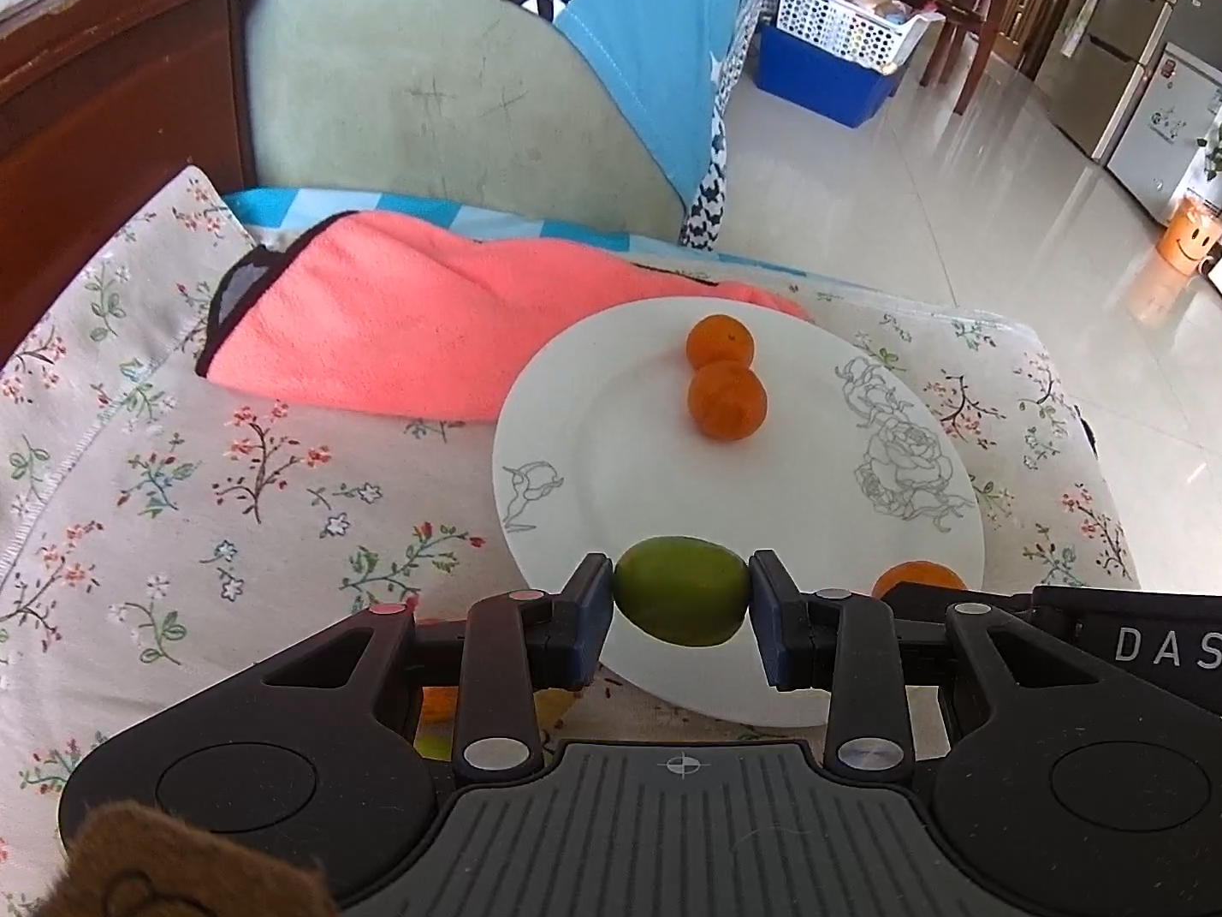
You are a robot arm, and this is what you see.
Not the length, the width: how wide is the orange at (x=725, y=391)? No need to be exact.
Roughly 33 mm.
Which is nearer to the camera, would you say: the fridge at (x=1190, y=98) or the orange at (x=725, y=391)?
The orange is closer.
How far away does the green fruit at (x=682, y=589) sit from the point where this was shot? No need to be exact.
Somewhere near 136 mm.
